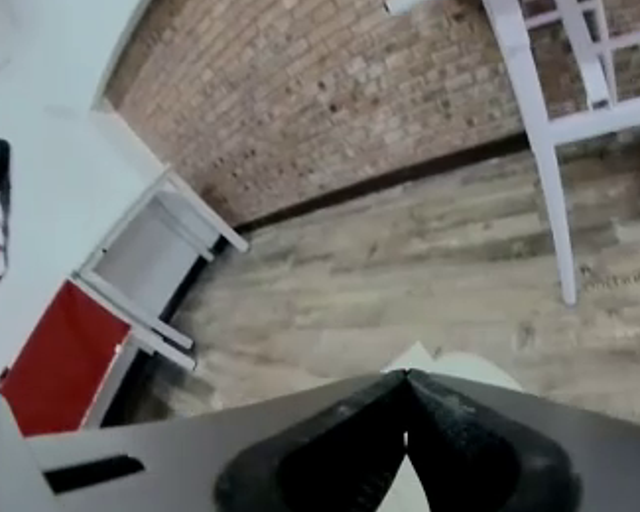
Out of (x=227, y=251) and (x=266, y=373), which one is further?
(x=227, y=251)

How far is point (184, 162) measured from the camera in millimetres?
2024

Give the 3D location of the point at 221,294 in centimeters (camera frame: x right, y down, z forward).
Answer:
(-62.4, 24.2, 194.1)

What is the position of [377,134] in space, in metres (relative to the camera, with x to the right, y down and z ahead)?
(0.243, -0.556, 1.283)

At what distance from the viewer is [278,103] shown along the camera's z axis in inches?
53.53

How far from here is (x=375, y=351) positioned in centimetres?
92.2

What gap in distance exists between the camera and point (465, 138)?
3.630ft

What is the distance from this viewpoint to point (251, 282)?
177.6 cm

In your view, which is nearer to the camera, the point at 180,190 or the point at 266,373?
the point at 266,373

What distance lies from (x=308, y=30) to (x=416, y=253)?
0.99 meters

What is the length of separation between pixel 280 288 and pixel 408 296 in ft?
2.44

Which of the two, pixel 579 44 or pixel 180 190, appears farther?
pixel 180 190

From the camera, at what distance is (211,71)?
1.36 m

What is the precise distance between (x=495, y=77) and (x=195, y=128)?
1.63 meters

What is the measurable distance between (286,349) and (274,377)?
11.6cm

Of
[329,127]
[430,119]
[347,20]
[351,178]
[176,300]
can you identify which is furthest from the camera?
[176,300]

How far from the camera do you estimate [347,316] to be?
1.10m

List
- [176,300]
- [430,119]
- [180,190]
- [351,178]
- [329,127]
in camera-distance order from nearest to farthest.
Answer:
1. [430,119]
2. [329,127]
3. [351,178]
4. [180,190]
5. [176,300]

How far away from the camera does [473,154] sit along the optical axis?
3.717 feet

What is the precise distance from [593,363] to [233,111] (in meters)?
1.80

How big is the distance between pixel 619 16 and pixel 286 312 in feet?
5.73

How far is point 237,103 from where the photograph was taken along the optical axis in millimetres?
1456

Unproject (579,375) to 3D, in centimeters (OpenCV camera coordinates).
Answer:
(54.9, 28.7, 47.6)
